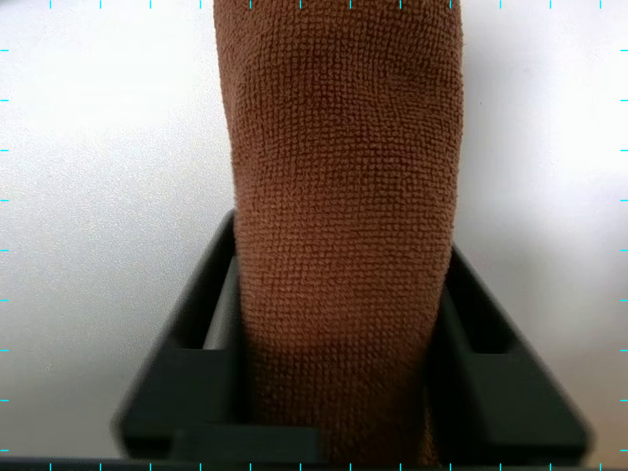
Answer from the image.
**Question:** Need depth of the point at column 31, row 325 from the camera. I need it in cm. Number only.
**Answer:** 12.7

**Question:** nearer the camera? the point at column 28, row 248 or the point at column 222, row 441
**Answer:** point at column 222, row 441

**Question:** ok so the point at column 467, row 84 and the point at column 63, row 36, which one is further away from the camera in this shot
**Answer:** point at column 467, row 84

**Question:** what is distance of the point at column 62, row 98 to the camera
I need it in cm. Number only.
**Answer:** 13.2

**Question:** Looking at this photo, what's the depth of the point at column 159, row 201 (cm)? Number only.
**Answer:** 13.7

